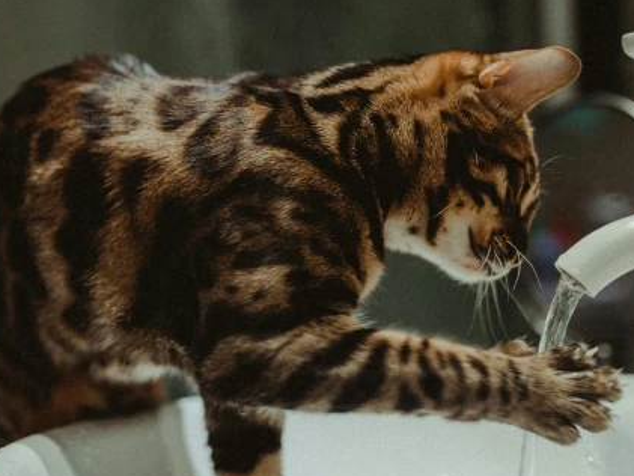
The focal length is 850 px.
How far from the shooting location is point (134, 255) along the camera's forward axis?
0.64 metres

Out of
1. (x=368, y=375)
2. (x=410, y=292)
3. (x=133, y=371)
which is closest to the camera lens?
(x=368, y=375)

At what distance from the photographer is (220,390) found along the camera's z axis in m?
0.57

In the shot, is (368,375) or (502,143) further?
(502,143)

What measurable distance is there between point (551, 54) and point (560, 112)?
0.32m

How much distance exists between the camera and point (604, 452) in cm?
65

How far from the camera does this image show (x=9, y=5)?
921 mm

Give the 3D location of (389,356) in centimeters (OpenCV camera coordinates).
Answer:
(5, 8, 54)

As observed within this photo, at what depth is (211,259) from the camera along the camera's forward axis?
589 mm

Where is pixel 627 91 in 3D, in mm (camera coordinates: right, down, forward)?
(347, -164, 943)

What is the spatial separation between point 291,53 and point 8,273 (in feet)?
1.37

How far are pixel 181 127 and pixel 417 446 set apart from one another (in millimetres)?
321

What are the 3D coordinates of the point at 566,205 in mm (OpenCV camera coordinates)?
(281, -36, 943)

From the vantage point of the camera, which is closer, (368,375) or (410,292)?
(368,375)

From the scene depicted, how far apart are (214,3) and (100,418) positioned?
0.50 meters

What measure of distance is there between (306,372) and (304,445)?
195mm

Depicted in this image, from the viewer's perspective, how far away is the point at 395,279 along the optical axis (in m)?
0.82

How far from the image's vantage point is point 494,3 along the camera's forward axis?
3.28ft

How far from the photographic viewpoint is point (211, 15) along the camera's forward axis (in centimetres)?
96

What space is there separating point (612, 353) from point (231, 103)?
508mm

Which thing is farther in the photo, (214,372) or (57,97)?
(57,97)

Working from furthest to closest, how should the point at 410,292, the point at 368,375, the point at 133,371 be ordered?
the point at 410,292 > the point at 133,371 > the point at 368,375

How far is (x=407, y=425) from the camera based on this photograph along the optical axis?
0.71m
